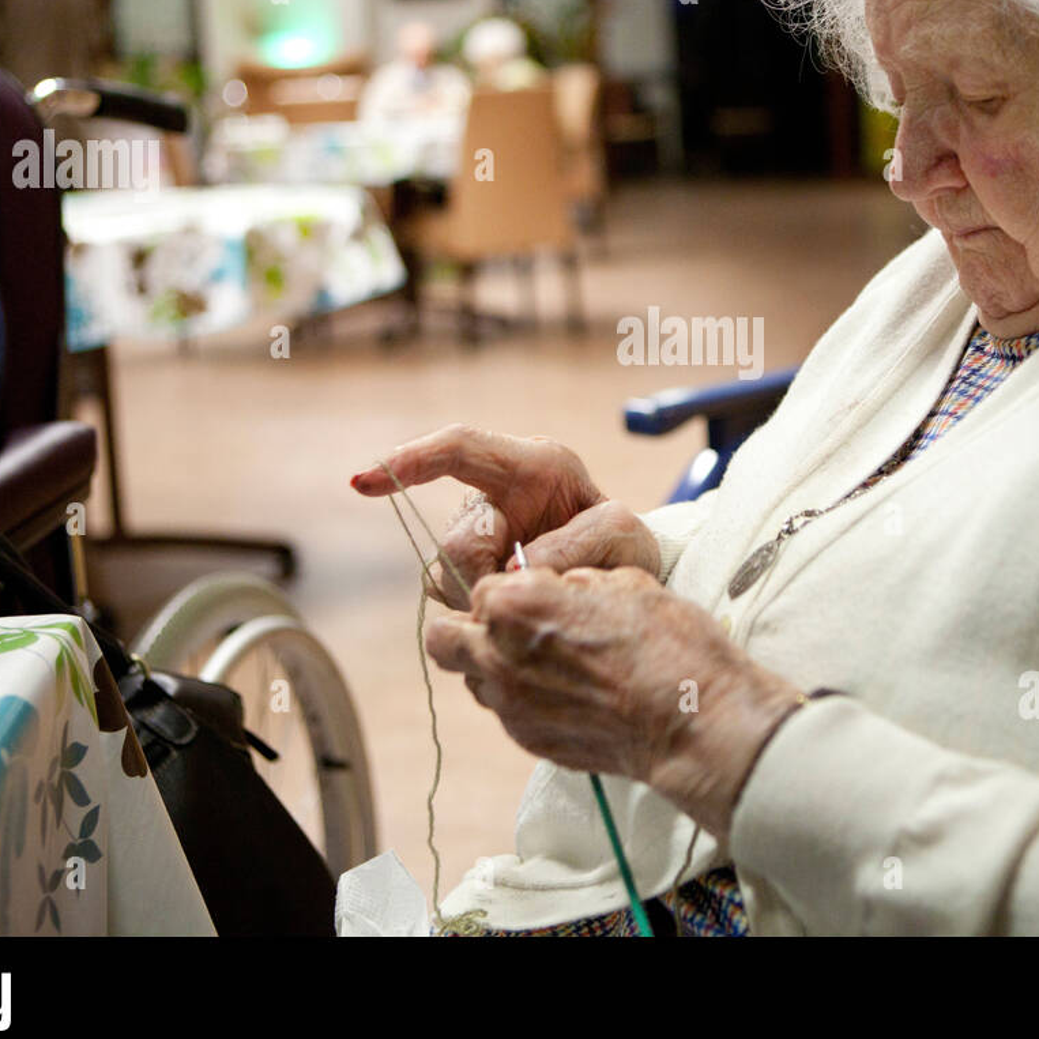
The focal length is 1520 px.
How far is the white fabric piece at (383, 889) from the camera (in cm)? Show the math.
Edge pixels: (335, 898), (427, 898)
Physical size: about 6.7 cm
Apparent size = 427 - 335 = 92 px
Distance from the camera = focal length * physical size / apparent size = 1520 * 6.7 / 92 = 110.7 cm
